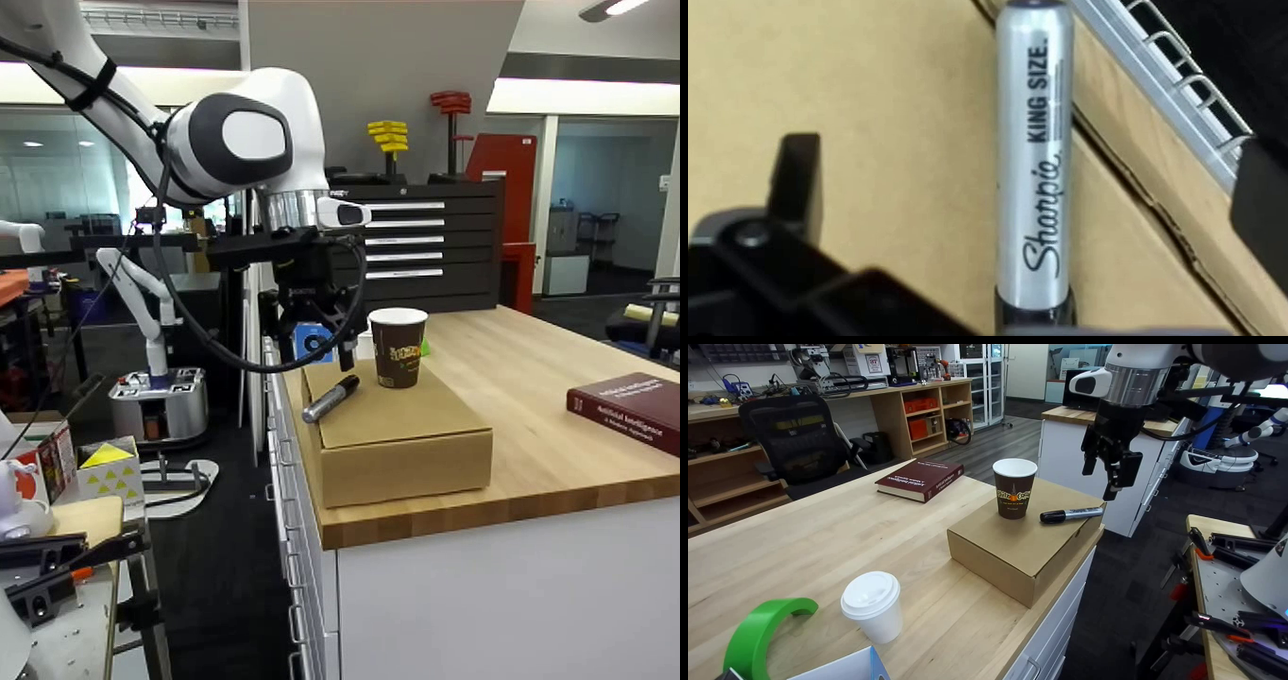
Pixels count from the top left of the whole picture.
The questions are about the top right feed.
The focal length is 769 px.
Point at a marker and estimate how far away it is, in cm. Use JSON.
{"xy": [1033, 156], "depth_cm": 21.6}
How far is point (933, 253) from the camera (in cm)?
24.8
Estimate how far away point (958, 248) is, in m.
0.247
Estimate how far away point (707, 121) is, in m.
0.241
